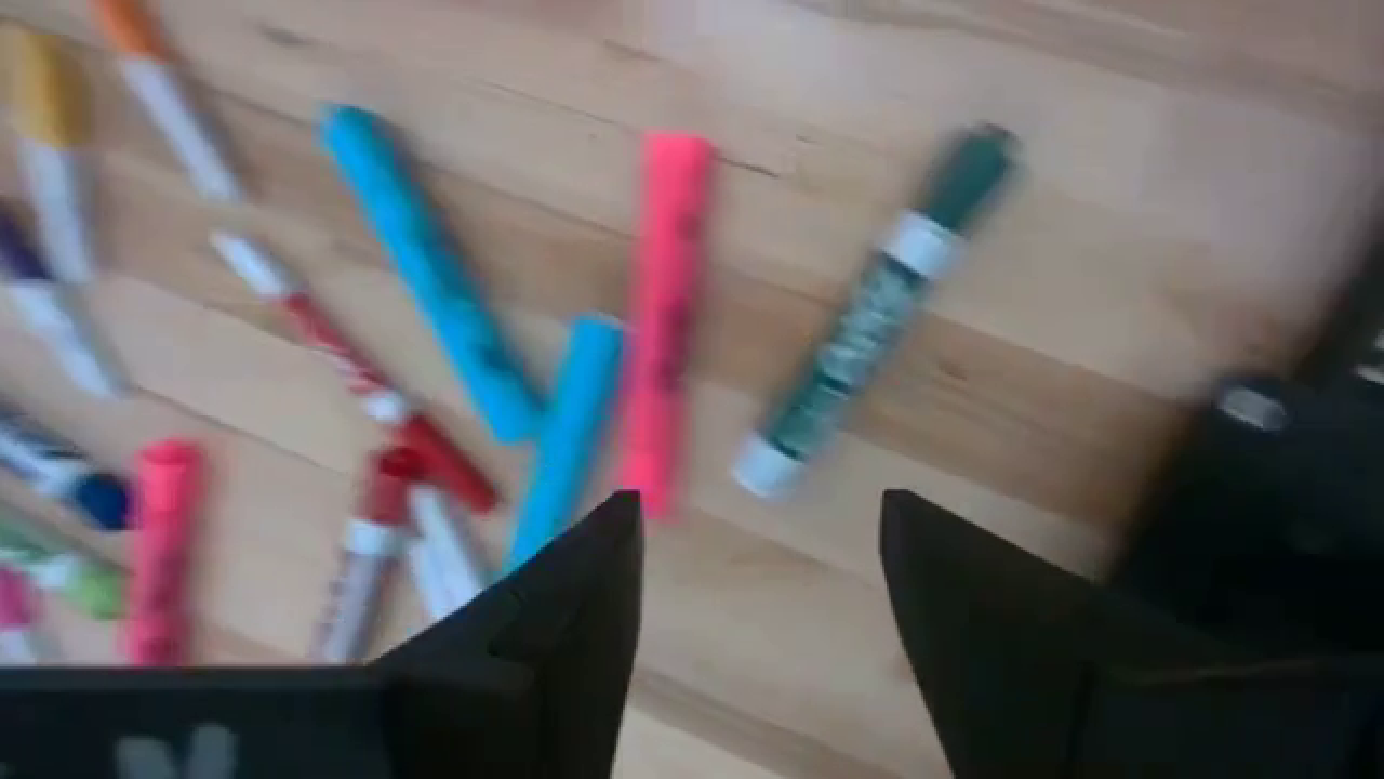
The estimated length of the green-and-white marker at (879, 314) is 12.5 cm.
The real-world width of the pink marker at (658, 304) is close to 2.1 cm.
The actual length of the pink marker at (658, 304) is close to 12.2 cm.
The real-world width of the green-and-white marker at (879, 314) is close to 1.9 cm.
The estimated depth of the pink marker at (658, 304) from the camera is 21.6 cm.
